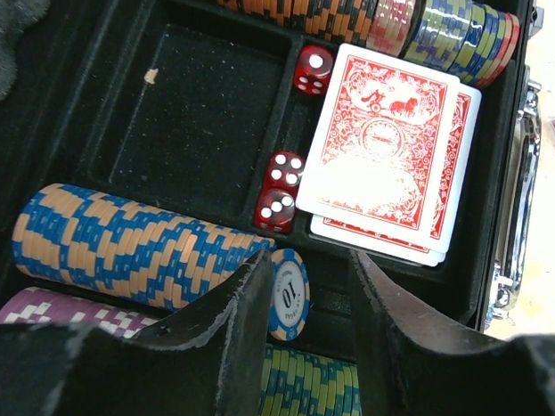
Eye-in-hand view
(1) More than 6 cm between the camera and the spot at 245,304? Return a boolean.
Solution: True
(2) Give me the direct distance from the spot at 93,137 to the spot at 392,114.
Solution: 13.8 cm
(3) What's the distance from my viewpoint to the spot at 93,137?
Solution: 17.6 cm
(4) Is it the spot at 404,44 or the spot at 406,389 that's farther from the camera?
Solution: The spot at 404,44
(5) Please estimate how far the spot at 88,298 lies from the spot at 377,399.
Solution: 13.0 cm
(6) Quick check: how far is the spot at 404,44 from the spot at 406,389?
Solution: 17.1 cm
(7) For this photo, is the spot at 88,298 or the spot at 377,399 closer to the camera?
Solution: The spot at 377,399
